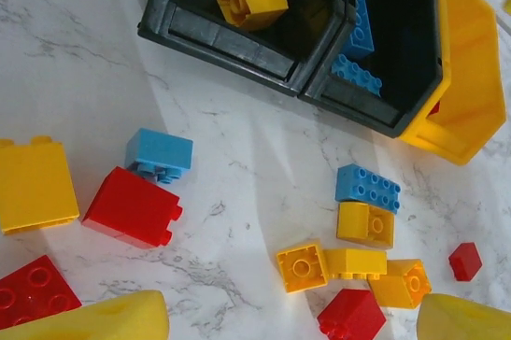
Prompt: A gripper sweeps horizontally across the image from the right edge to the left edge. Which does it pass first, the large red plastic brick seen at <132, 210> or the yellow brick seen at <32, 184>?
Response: The large red plastic brick

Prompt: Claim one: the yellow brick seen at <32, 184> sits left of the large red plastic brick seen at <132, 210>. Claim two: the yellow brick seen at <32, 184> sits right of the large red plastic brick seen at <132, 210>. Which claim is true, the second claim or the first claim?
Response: The first claim

